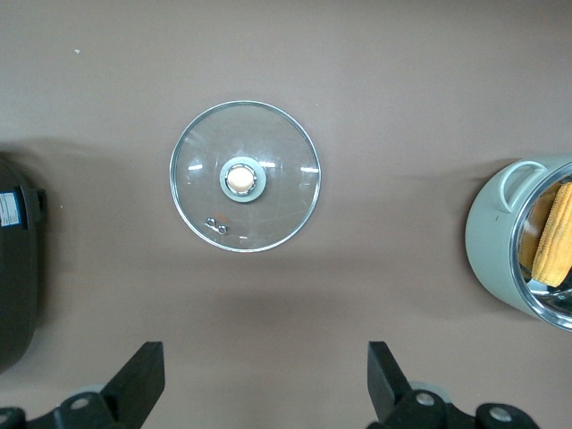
What's the z-distance of the pot @ <496, 251> from the camera in cm?
Answer:
47.5 centimeters.
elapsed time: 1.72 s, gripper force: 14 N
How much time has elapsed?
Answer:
1.72 s
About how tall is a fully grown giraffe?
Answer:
A fully grown giraffe is about 5 metres tall.
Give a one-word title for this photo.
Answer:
Cookware
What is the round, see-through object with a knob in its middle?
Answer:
It is a glass lid.
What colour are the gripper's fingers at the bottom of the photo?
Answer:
Black
